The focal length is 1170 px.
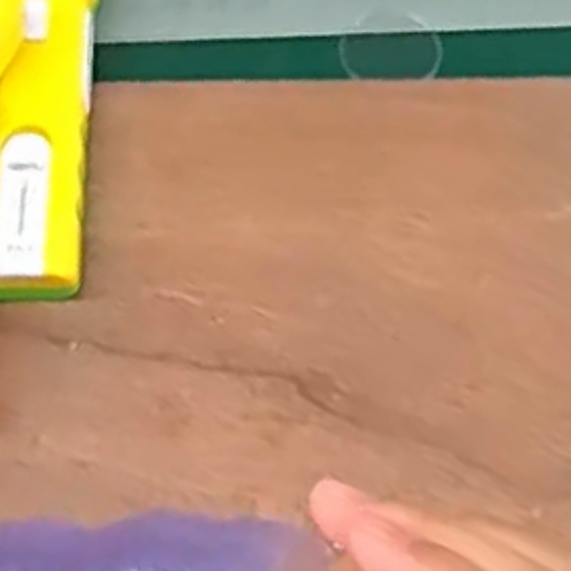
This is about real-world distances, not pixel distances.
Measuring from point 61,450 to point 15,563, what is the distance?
0.060 meters

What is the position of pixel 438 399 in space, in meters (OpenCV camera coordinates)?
(0.057, 0.042, 0.452)

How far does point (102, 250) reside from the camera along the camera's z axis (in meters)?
0.469

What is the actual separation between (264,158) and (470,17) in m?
0.119

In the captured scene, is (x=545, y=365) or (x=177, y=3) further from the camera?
(x=177, y=3)

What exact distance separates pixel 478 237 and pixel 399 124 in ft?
0.198

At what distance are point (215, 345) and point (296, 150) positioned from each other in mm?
90

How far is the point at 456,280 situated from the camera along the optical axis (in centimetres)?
46.8

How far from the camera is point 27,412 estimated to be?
446 millimetres

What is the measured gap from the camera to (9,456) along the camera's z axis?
44.0cm

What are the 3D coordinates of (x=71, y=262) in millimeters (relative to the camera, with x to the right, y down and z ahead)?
(-82, -9, 444)

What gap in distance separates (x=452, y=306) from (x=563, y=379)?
0.160 ft

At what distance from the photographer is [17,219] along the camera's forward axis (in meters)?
0.437

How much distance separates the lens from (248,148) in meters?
0.484

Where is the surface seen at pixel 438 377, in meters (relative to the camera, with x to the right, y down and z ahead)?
(0.058, 0.034, 0.455)

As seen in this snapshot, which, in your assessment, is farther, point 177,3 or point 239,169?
point 177,3

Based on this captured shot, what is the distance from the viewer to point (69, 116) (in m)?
0.464

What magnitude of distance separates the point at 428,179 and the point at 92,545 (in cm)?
19.9

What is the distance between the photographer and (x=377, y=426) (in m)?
0.448

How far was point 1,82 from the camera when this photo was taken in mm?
452
